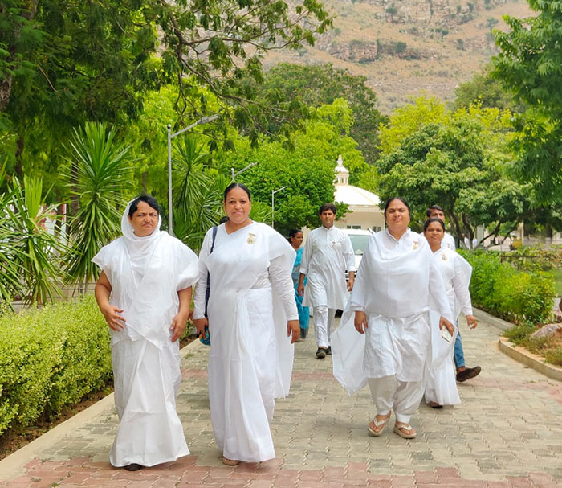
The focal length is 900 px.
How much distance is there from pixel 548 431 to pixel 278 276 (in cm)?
285

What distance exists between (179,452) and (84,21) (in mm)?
10454

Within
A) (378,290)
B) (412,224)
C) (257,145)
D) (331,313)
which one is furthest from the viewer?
(412,224)

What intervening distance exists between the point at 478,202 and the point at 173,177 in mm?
13877

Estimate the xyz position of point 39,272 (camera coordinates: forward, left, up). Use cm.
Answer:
(972, 260, -31)

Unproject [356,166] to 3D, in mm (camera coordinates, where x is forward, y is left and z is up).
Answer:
(79750, -6709, 6816)

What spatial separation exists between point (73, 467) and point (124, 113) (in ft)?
34.7

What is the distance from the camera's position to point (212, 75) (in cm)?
1889

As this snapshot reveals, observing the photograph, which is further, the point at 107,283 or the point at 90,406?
the point at 90,406

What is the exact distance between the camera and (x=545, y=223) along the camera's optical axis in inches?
1641

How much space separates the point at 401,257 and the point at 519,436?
178cm

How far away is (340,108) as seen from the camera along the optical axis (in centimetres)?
7888

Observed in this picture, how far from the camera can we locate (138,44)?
1534 cm

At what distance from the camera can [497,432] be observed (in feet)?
25.3

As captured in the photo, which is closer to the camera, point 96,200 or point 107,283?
point 107,283

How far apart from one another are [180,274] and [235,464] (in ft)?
4.67

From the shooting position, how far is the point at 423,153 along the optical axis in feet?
137

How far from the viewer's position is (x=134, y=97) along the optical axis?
1561 cm

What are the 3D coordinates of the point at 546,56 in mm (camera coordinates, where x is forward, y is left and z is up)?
(20484, -6027, 4249)

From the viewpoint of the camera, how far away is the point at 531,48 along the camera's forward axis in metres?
21.2

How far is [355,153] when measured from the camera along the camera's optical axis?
257ft

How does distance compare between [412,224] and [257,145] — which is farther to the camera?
[412,224]

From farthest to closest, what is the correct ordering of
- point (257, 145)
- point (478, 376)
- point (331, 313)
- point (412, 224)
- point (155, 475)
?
point (412, 224) > point (257, 145) > point (331, 313) > point (478, 376) > point (155, 475)
